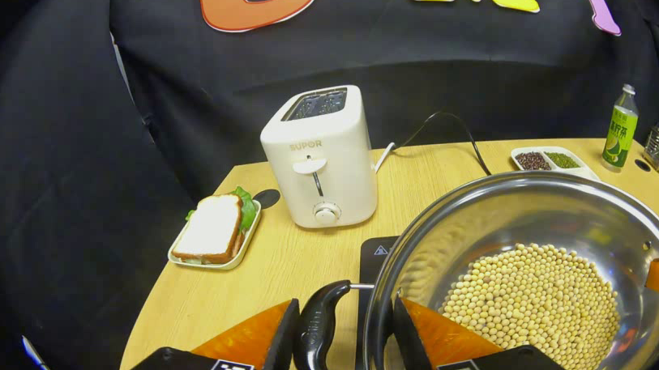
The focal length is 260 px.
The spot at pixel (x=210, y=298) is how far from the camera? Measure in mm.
Roughly 270 mm.
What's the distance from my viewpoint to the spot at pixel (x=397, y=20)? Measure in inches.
Roughly 15.9 in.
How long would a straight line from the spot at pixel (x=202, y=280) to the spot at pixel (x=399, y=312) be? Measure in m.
Roughly 0.285 m.
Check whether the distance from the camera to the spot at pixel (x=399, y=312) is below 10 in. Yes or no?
Yes.
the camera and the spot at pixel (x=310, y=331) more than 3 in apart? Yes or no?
Yes.
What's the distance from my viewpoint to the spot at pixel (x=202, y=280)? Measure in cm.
Roughly 29.7 cm.
